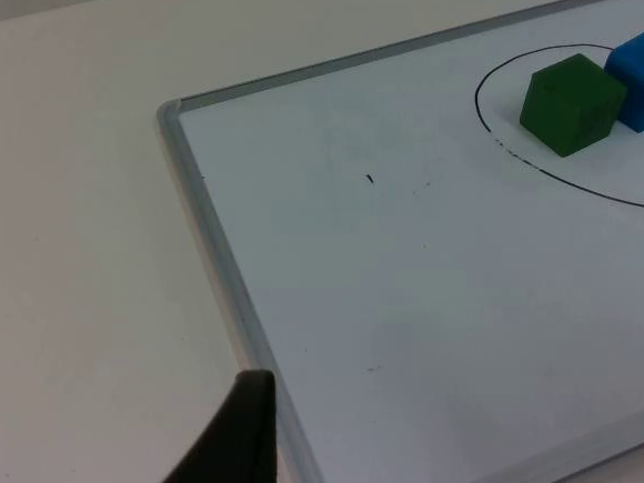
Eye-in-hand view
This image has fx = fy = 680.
If you use the whiteboard at pixel (x=430, y=272) as a reference, is the blue cube at pixel (x=625, y=63) on the left or the right in the photo?
=> right
In this photo, would you say the green cube at pixel (x=573, y=100) is down or up from the whiteboard at pixel (x=430, y=272)?
=> up
Would the green cube at pixel (x=573, y=100) turn out narrow enough for fingers spreading to 0.04m?
=> No.
